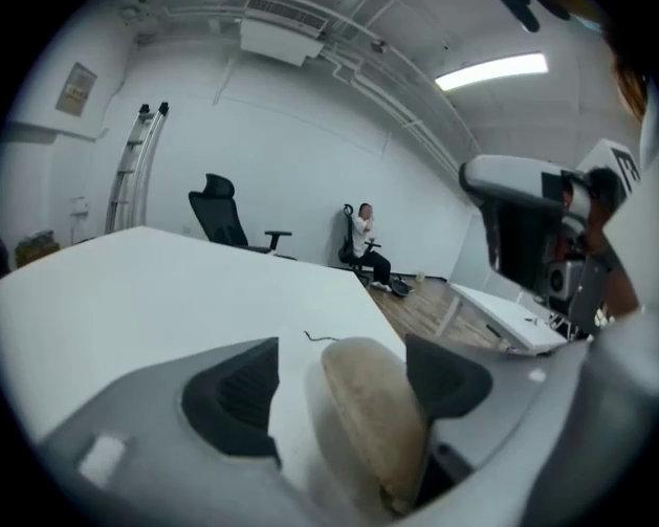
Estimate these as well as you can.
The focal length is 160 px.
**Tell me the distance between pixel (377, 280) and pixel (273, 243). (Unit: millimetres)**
Close to 1619 millimetres.

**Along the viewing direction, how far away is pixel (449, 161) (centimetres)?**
It's roughly 218.6 centimetres from the lens.

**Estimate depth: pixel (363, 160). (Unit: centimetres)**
208.3 centimetres or so.

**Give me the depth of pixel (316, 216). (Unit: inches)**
The camera is 85.2 inches from pixel (316, 216).

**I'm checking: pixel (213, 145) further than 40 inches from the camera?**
yes

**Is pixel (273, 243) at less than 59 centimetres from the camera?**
no

